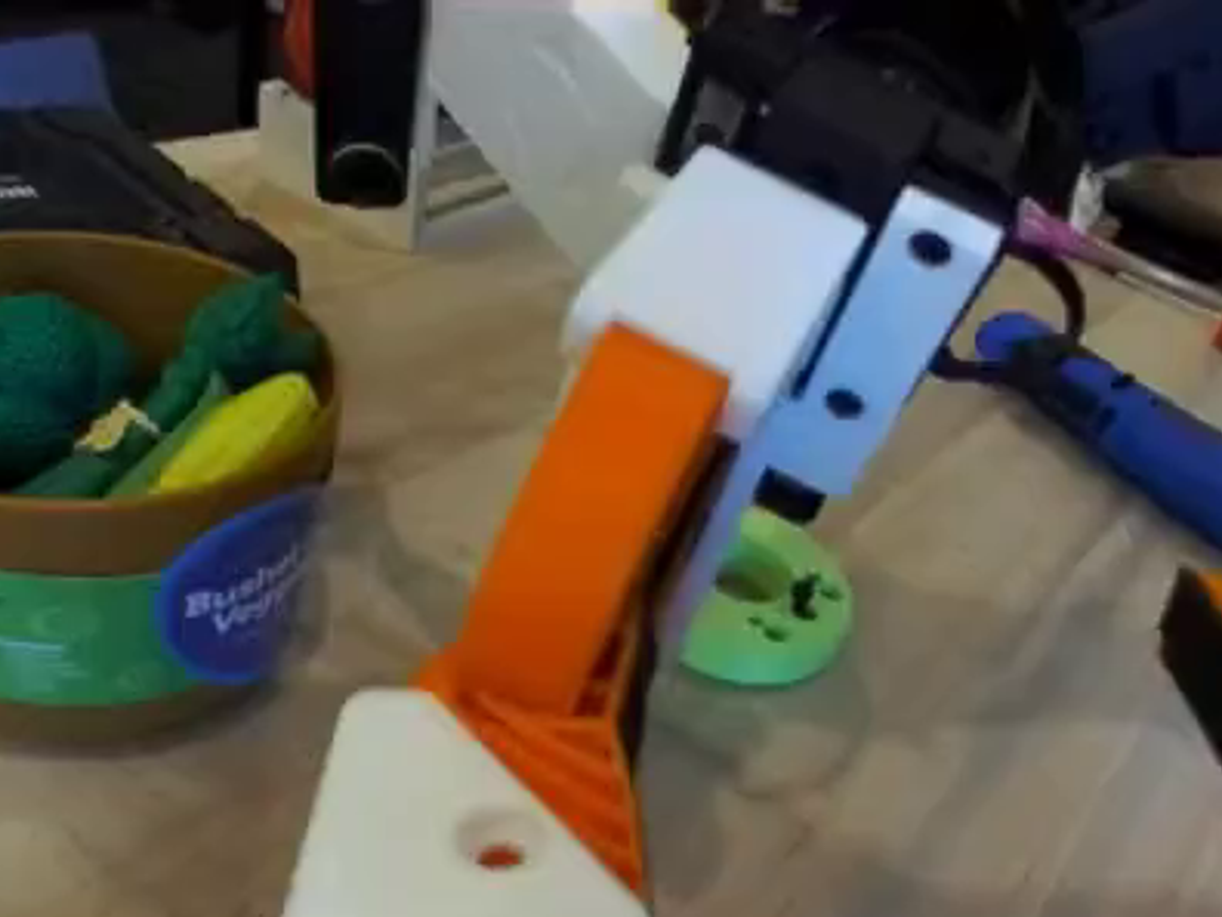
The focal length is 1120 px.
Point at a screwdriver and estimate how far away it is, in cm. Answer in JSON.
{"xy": [1214, 483], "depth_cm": 54.6}
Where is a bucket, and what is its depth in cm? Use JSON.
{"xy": [69, 622], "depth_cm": 27.8}
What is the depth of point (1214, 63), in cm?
28.0
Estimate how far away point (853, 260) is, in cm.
17.9
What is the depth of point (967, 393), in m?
0.64
